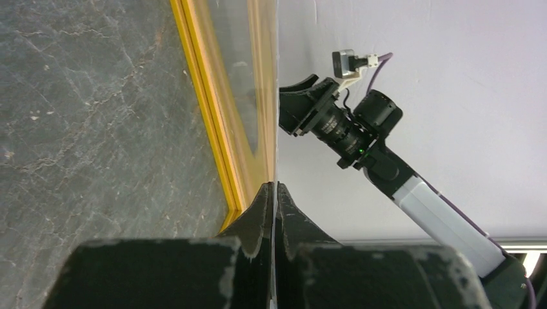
1. What's the camera's distance to the spot at pixel x=46, y=93?
Options: 17.4 centimetres | 89.2 centimetres | 30.0 centimetres | 51.7 centimetres
17.4 centimetres
2. Depth reading at the spot at pixel x=386, y=157?
Options: 44.1 centimetres | 23.5 centimetres | 83.0 centimetres
44.1 centimetres
3. Give me the range from the camera to the spot at pixel x=444, y=198.
Options: 27.5 centimetres | 43.7 centimetres | 111.1 centimetres | 69.7 centimetres
43.7 centimetres
4. Depth estimate for the spot at pixel x=85, y=69, please.
Options: 9.5 centimetres | 20.4 centimetres
20.4 centimetres
5. Work out how far the spot at pixel x=391, y=156 is from the camera's viewpoint.
Options: 44.5 centimetres | 63.2 centimetres
44.5 centimetres
6. Could you estimate how far the spot at pixel x=407, y=107 is from the camera?
Options: 460.7 centimetres | 236.9 centimetres | 62.6 centimetres | 121.8 centimetres
62.6 centimetres
7. How far away does the spot at pixel x=324, y=177 sit from the point where this was shot?
Options: 34.2 centimetres | 15.6 centimetres | 75.2 centimetres | 165.3 centimetres
75.2 centimetres
